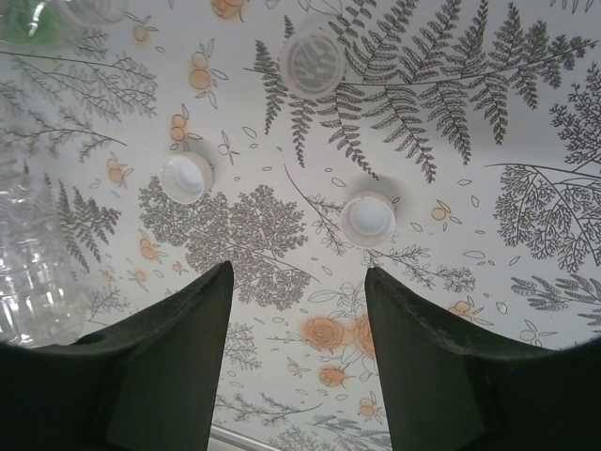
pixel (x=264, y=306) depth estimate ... 10.4 inches.
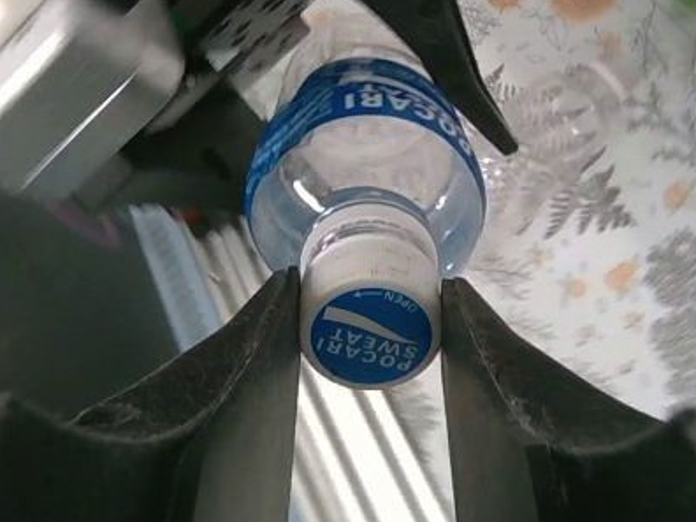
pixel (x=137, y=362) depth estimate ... 22.1 inches.
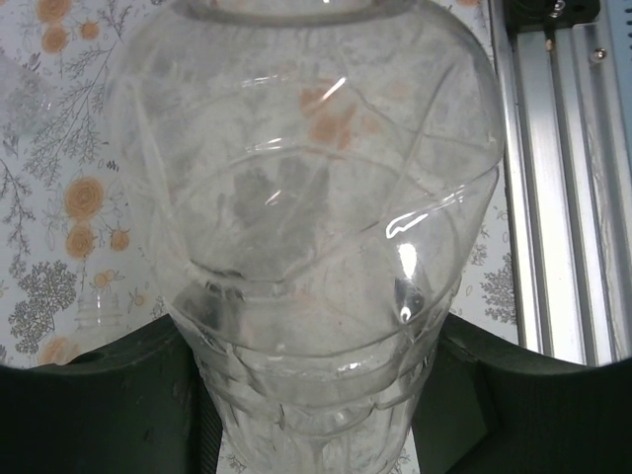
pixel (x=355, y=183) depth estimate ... 12.7 inches.
